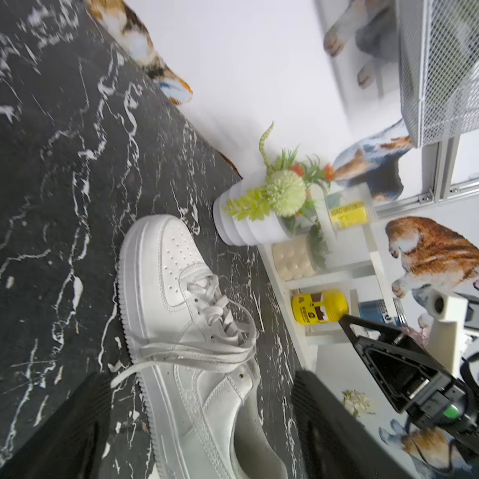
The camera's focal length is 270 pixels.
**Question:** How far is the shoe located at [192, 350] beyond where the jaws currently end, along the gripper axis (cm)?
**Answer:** 11.7

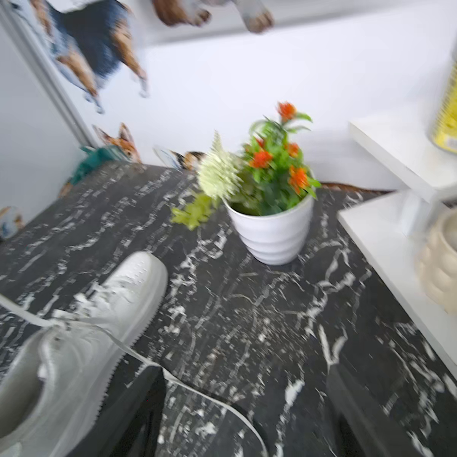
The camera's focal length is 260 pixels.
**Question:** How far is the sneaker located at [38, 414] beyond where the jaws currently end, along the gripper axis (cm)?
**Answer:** 8.2

